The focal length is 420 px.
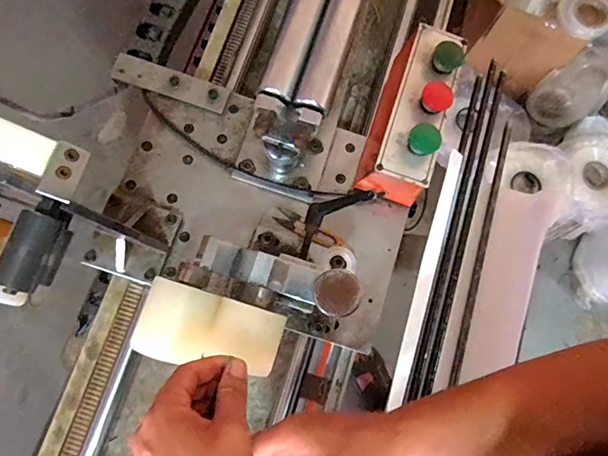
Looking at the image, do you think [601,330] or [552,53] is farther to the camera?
[601,330]

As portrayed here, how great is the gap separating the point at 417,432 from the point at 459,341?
0.899 ft

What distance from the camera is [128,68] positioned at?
0.604 meters

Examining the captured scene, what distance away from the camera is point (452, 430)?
33.5cm

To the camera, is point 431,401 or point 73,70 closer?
point 431,401

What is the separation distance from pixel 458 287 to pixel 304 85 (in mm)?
344

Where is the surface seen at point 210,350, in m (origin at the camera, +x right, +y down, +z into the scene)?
(-0.089, 0.117, 0.398)

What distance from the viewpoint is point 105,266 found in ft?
1.798

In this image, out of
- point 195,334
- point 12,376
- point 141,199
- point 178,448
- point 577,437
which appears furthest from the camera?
point 12,376

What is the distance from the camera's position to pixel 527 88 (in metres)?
1.507

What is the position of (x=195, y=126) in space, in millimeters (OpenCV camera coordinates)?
(-157, -147, 605)

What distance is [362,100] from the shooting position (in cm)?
72.2

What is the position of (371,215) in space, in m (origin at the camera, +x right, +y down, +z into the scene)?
(0.097, -0.017, 0.599)

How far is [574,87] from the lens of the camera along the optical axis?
140.2cm

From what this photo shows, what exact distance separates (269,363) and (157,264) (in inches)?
9.29

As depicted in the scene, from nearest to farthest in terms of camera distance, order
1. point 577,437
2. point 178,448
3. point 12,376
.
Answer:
point 178,448
point 577,437
point 12,376

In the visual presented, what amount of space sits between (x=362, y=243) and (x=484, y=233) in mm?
180

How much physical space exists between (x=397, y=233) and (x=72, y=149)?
0.426 metres

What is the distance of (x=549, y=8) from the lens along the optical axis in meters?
1.286

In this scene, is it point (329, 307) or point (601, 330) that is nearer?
point (329, 307)

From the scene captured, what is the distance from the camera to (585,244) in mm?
1389

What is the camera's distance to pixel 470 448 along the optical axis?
332mm

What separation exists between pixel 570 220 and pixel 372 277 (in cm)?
109.8
